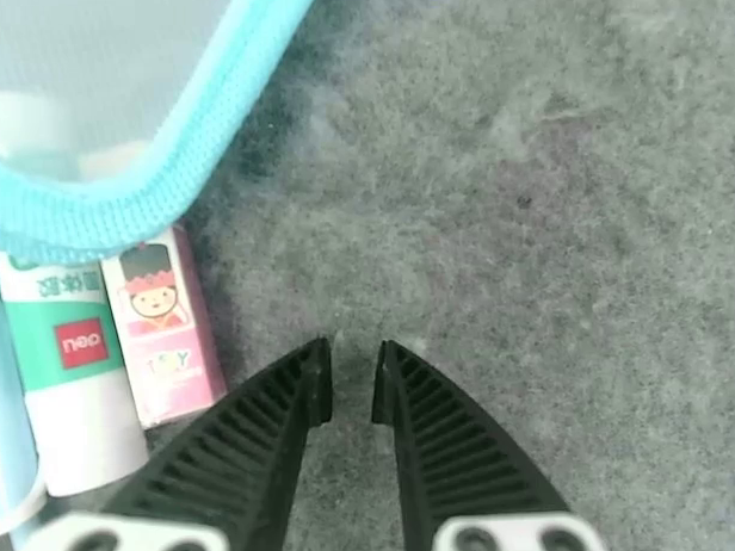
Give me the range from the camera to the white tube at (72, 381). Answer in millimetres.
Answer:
It's 122 millimetres away.
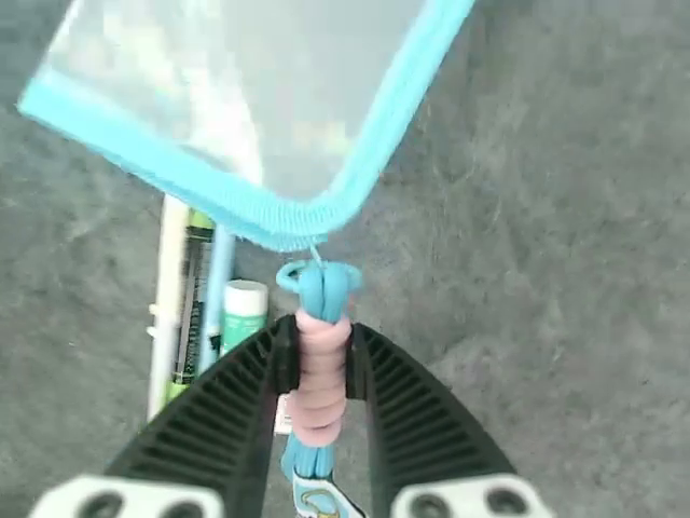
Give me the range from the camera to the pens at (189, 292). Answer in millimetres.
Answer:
It's 244 millimetres away.
